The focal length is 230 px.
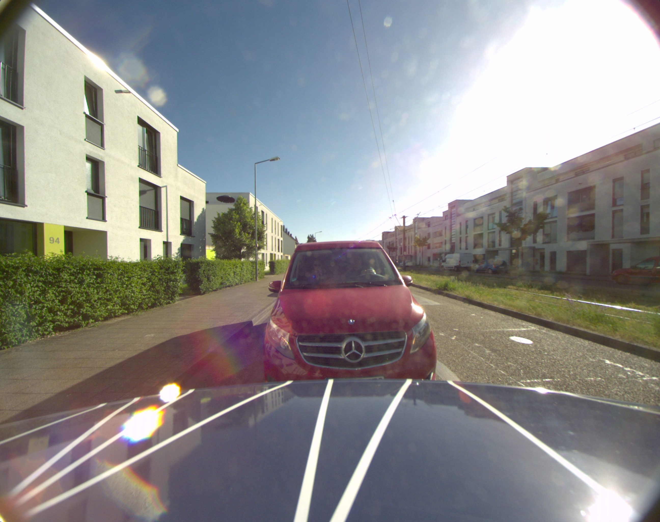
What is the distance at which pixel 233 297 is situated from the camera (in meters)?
10.0

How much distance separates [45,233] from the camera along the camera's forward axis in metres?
7.25

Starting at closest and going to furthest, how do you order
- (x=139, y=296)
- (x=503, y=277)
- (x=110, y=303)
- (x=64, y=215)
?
(x=110, y=303), (x=139, y=296), (x=64, y=215), (x=503, y=277)

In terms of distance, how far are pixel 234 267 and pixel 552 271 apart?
30.6 meters

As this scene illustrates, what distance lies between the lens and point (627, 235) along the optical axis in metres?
19.7

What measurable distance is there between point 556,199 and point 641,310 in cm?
2610

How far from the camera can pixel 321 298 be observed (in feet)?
9.42

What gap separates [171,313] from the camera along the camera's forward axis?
6940 mm

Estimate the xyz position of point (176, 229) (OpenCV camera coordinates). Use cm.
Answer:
(-899, -195, 1344)

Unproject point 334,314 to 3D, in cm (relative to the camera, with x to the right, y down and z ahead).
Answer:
(4, 55, 249)

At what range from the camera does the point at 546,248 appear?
27012mm

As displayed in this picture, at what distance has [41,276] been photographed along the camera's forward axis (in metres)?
4.15

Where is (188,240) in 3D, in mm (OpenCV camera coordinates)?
(-8999, -1429, 14549)

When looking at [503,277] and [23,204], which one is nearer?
[23,204]

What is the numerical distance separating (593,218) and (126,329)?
3647cm

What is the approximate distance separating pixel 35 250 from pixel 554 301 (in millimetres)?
17959

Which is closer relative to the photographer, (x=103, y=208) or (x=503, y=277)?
(x=103, y=208)

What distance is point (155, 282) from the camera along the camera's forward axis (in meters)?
6.95

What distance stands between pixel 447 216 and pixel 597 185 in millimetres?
30366

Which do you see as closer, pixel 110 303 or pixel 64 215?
pixel 110 303

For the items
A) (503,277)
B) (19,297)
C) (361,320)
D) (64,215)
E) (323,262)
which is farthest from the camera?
(503,277)

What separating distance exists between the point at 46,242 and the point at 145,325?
5.10 m

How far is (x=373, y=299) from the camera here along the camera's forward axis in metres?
2.83
